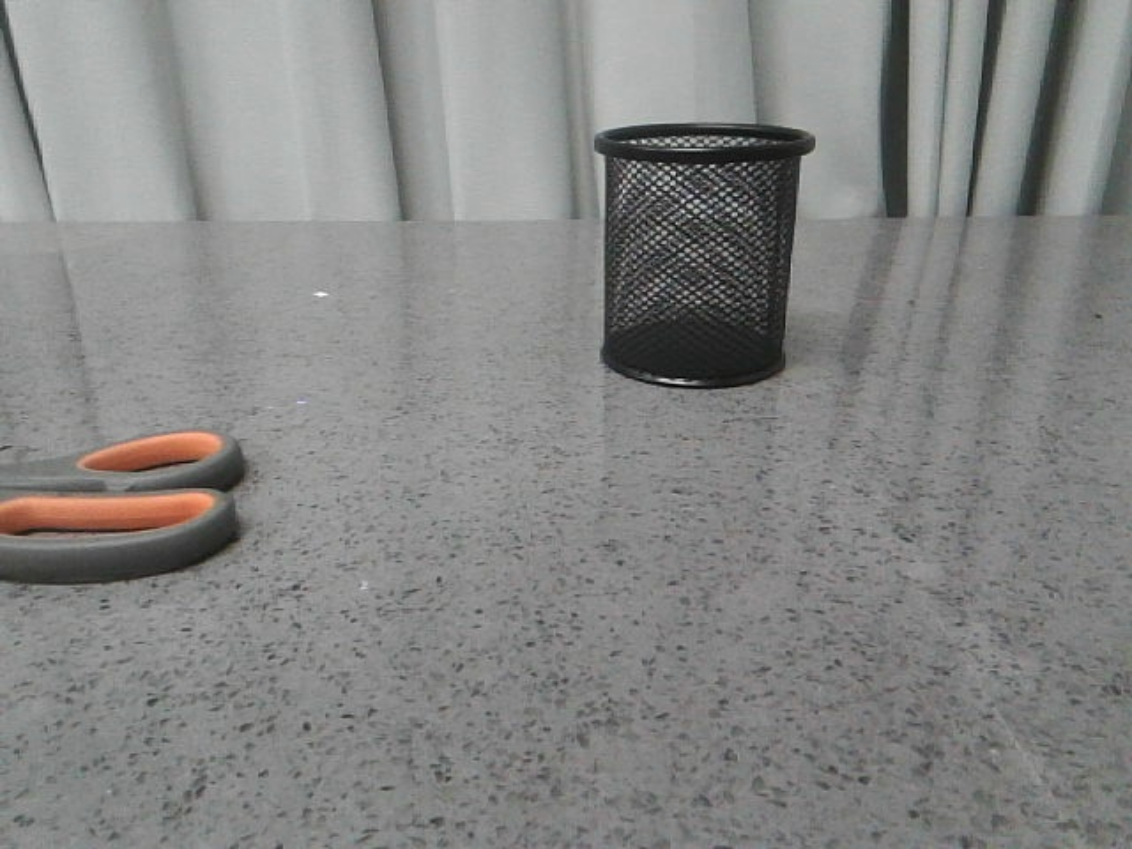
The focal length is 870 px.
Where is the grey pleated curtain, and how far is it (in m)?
(114, 112), 0.641 m
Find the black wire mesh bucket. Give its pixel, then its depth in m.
(696, 237), 0.334 m
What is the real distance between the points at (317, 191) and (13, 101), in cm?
22.6
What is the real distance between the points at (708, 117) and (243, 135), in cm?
36.6
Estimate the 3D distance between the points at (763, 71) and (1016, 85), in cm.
19.0
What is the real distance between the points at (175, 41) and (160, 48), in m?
0.033
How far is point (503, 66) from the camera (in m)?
0.632
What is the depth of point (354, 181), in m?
0.663
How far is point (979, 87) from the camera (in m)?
0.685
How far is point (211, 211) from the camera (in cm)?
71.2
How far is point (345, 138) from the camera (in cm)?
65.0
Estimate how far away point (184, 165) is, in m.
0.671
